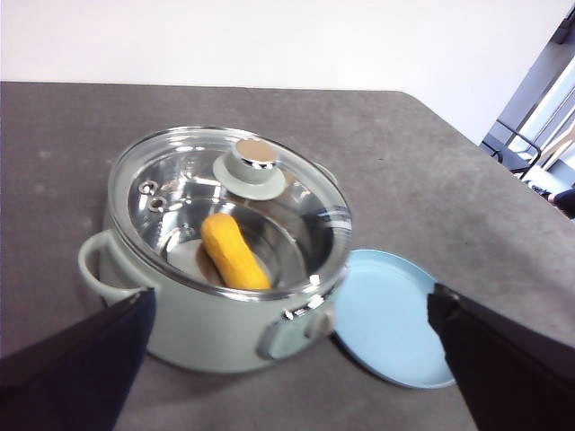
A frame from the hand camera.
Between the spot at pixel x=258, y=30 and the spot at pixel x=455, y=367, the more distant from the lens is the spot at pixel x=258, y=30.
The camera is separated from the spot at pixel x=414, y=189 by 80 cm.
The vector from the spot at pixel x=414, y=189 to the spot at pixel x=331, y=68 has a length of 41 cm.
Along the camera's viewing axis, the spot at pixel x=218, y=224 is 44 cm out.
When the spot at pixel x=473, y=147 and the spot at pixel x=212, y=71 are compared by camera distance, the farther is the spot at pixel x=473, y=147.
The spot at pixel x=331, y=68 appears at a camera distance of 102 cm.
